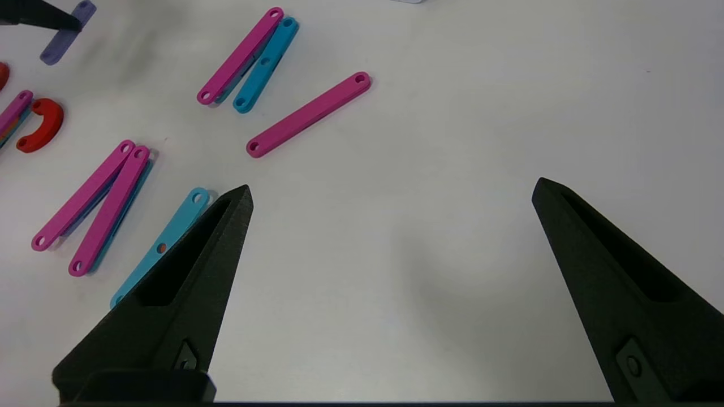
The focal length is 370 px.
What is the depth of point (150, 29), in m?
0.437
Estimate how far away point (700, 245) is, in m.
0.231
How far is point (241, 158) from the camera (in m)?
0.334
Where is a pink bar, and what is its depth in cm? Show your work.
Position in the image: (337, 96)
Endpoints: (248, 153), (369, 76)
Size in the image = sqrt((369 - 248)^2 + (153 - 76)^2) = 143 px
Actual size: about 12.7 cm
Distance from the camera = focal length * actual size / size in the image = 370 * 12.7 / 143 = 32.9 cm
